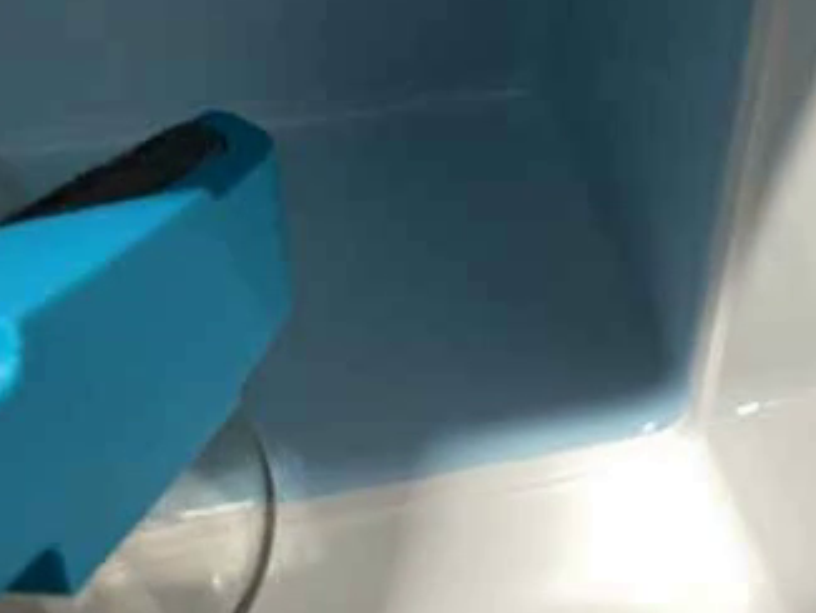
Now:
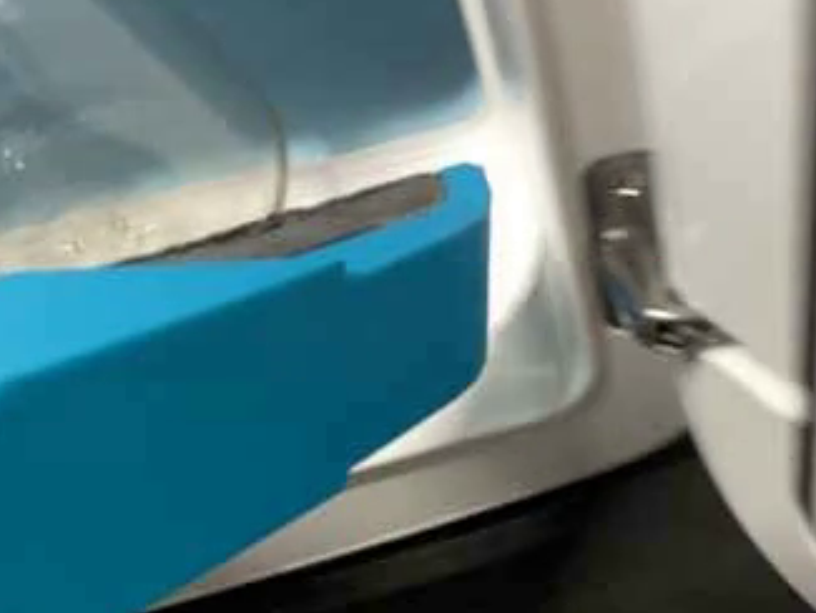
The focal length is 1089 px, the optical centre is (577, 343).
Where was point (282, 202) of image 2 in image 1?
[492, 455]
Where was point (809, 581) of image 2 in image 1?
out of view
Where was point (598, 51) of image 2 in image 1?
out of view
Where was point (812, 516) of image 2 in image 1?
out of view
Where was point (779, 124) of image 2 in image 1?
out of view
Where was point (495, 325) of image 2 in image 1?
out of view
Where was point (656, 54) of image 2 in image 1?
out of view
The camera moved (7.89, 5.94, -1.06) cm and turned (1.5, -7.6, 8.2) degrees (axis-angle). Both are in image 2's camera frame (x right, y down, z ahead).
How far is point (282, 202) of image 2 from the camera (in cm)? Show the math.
Same point in image 1: (492, 455)
Lens distortion: small
With the camera's turn undone = (492, 455) rotated by (-1.5, 7.6, -8.2) degrees = (655, 484)
Parallax in x = 655 - 282 = 373 px
Pixels from centre = 655 - 577 = 78 px
Depth = (focal length * move right - pixels from centre * move ahead) / parallax = (1089 * 7.89 - 78 * (-1.06)) / 373 = (8592.21 - (-82.68)) / 373 = 8674.89 / 373 = 23.3 cm
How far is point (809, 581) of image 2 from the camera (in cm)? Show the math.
Same point in image 1: out of view, so can't triangulate
Estimated depth: about 17.9 cm
